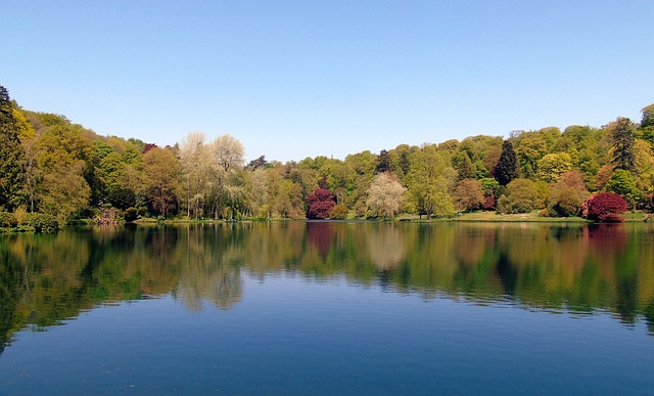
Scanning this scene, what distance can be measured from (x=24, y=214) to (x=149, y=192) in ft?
82.8

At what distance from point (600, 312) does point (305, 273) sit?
46.0 feet

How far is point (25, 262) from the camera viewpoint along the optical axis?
2839cm

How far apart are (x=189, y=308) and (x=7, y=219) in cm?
4553

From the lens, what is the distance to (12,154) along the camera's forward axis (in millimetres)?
55875

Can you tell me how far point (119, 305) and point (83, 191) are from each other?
52.2 meters

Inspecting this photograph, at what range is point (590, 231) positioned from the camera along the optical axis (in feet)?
197

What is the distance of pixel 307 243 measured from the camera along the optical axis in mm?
45969

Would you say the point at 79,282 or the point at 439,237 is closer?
the point at 79,282

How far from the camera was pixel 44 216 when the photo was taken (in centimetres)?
5459

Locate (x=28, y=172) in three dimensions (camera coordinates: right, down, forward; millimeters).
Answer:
(-34380, -2938, 57062)

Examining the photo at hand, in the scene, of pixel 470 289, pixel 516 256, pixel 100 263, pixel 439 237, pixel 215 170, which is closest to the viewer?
pixel 470 289

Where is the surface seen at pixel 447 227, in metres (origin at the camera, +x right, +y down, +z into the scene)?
(18.18, 4.49, 75.12)

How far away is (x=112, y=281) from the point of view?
75.2ft

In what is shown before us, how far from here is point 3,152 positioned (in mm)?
55375

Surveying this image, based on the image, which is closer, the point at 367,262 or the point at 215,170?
the point at 367,262

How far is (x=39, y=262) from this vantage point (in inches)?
1120

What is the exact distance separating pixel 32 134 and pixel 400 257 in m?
67.9

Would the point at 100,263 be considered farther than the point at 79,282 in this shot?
Yes

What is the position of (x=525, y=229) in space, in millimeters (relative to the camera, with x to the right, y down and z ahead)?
(26943, 4294, 67250)

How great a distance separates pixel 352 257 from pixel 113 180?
58.2m

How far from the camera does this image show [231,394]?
32.7 ft

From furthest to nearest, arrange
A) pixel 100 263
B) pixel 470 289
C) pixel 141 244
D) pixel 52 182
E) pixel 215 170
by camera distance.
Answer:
1. pixel 215 170
2. pixel 52 182
3. pixel 141 244
4. pixel 100 263
5. pixel 470 289
